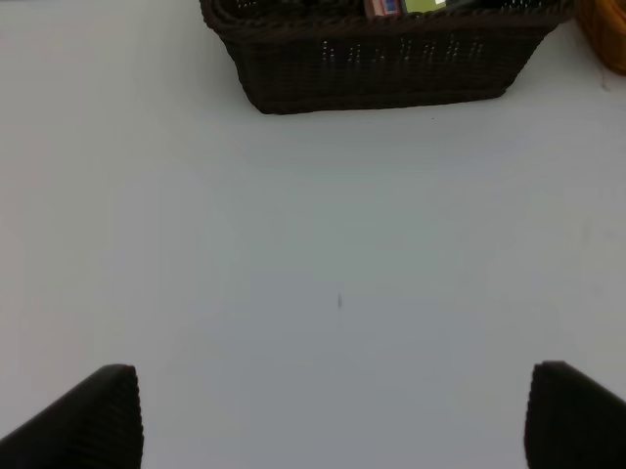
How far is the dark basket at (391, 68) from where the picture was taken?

~48.5 cm

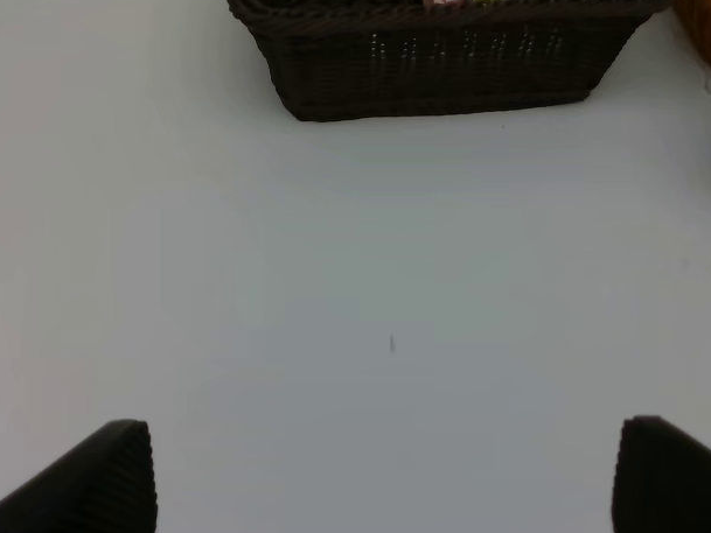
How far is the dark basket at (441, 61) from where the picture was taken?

~47.8 cm

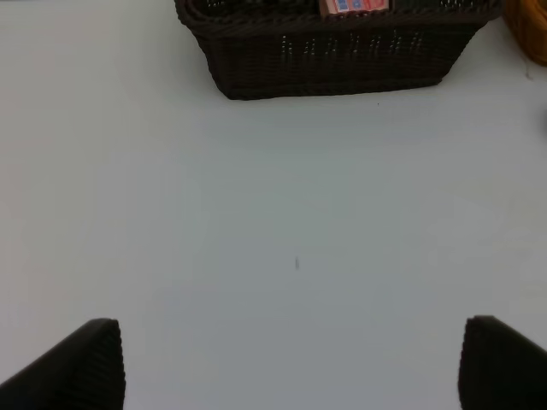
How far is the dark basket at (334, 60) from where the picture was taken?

~48.4 cm

